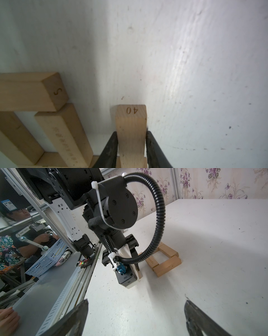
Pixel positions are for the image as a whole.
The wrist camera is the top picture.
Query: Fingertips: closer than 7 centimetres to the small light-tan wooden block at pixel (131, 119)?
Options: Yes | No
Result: Yes
